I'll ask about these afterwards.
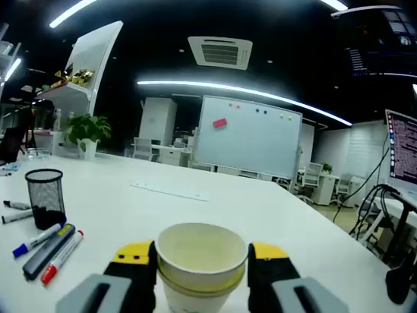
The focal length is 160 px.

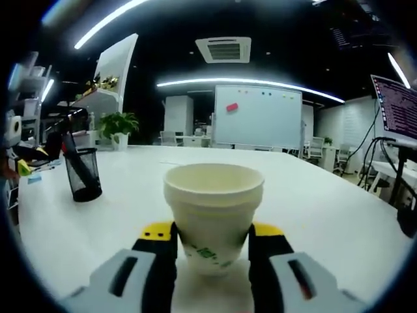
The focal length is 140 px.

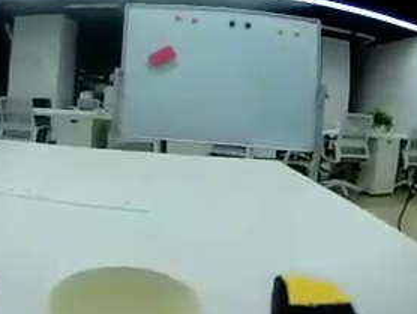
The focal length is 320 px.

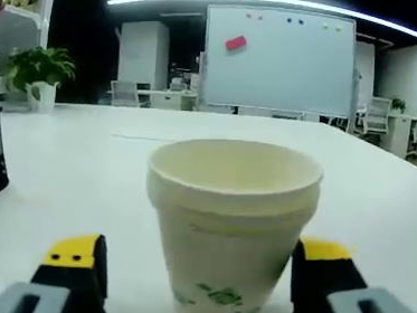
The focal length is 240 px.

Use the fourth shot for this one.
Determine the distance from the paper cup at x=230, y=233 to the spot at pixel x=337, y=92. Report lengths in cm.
They're about 136.4 cm apart.
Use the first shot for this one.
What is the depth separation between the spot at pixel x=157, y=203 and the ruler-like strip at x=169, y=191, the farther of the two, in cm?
12.9 cm, approximately.
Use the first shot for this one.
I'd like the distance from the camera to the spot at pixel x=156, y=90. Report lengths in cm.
Somewhere near 524.9 cm.
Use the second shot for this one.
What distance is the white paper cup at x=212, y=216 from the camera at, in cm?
Close to 6.7 cm.
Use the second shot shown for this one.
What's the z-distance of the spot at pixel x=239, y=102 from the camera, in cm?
Its depth is about 123.7 cm.
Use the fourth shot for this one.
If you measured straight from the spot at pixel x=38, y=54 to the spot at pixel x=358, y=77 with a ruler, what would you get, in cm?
About 163.4 cm.
